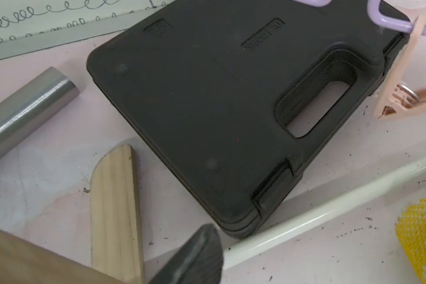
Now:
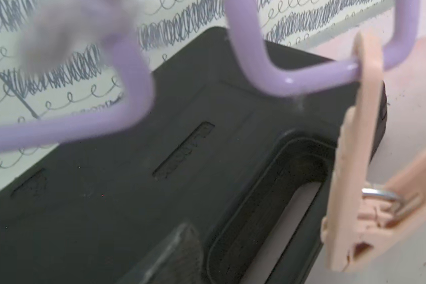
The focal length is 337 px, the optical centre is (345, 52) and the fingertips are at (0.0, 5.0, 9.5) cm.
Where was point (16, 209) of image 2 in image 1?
[149, 42]
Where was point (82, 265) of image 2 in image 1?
[199, 90]
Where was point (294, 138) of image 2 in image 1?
[340, 48]
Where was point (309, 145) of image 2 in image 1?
[348, 56]
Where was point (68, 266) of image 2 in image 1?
[189, 88]
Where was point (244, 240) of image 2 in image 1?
[294, 105]
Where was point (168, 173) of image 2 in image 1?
[252, 48]
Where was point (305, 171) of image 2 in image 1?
[338, 72]
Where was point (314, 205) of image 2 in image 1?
[345, 96]
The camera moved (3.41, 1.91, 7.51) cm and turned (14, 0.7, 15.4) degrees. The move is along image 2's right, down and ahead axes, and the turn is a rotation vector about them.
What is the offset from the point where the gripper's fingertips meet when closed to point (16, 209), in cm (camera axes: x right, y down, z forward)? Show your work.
Match in image 1: (149, 42)
Lens distortion: small
Corrected for the turn = (149, 42) rotated by (-14, -0.7, -15.4) degrees = (151, 181)
Shift in x = 151 − 16 = 135 px
Pixels from centre = 151 − 345 = -194 px
Depth = (focal length × move right − pixels from centre × move ahead) / shift = (337 × 3.41 − (-194) × 7.51) / 135 = (1149.17 − (-1456.94)) / 135 = 2606.11 / 135 = 19.3 cm
Right of the camera ≈ -18.9 cm
Down from the camera ≈ 8.5 cm
From the fingertips = (right, down, depth) − fingertips = (-18.9, 8.5, 19.3) − (0.0, 5.0, 9.5) = (-18.9, 3.5, 9.8) cm
Between the fingers? no
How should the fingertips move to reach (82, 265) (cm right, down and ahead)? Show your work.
Match in image 1: (199, 90)
Lens distortion: small
Corrected for the turn = (199, 90) rotated by (-14, -0.7, -15.4) degrees = (211, 219)
Shift in x = 211 − 82 = 129 px
Pixels from centre = 211 − 345 = -134 px
Depth = (focal length × move right − pixels from centre × move ahead) / shift = (337 × 3.41 − (-134) × 7.51) / 129 = (1149.17 − (-1006.34)) / 129 = 2155.51 / 129 = 16.7 cm
Right of the camera ≈ -13.1 cm
Down from the camera ≈ 10.0 cm
From the fingertips = (right, down, depth) − fingertips = (-13.1, 10.0, 16.7) − (0.0, 5.0, 9.5) = (-13.1, 5.0, 7.2) cm
Between the fingers? no
